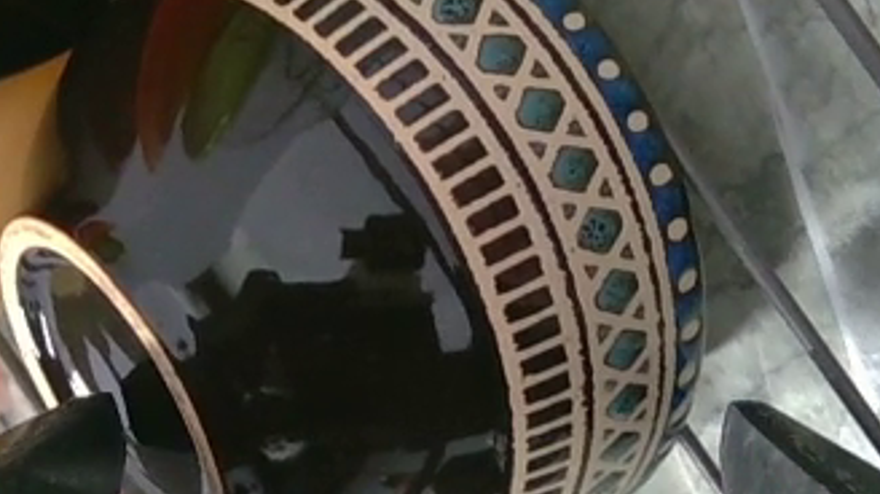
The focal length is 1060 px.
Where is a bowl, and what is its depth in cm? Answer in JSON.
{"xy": [363, 251], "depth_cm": 12.1}
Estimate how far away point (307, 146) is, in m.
0.122
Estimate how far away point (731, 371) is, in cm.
17.9
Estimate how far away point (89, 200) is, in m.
0.131
